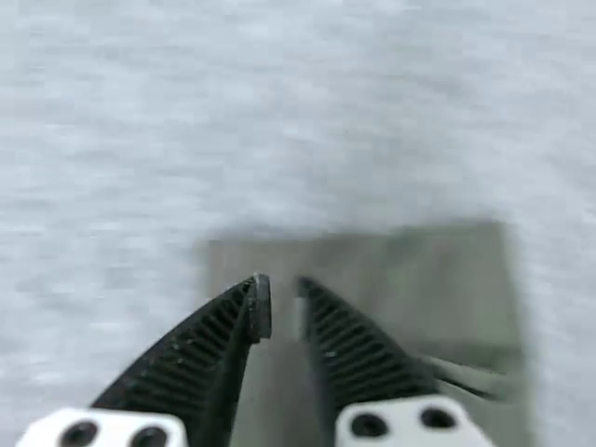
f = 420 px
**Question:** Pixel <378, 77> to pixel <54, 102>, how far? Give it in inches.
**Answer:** 6.5

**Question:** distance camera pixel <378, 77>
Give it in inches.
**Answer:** 9.3

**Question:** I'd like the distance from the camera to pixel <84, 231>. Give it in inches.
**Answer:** 7.9

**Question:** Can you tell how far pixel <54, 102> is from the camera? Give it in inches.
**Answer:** 7.9

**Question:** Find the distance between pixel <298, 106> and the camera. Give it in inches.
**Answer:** 8.9

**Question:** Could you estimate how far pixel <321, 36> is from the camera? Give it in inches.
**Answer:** 9.1

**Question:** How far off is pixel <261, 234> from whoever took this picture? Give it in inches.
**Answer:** 8.7

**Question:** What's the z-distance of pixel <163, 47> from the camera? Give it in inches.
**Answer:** 8.4

